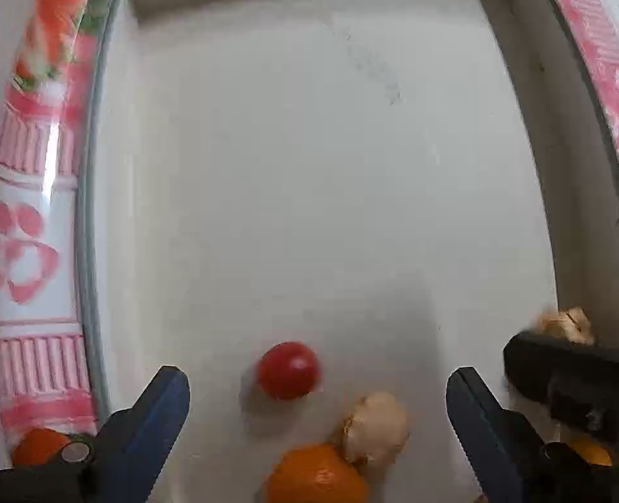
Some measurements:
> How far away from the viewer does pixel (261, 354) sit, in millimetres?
155 mm
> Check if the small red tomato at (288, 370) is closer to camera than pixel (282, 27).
Yes
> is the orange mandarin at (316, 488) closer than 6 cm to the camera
No
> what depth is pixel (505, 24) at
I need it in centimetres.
16.8 cm
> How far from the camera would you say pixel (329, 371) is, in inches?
6.0 in
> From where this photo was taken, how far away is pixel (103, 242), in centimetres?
14.1 cm
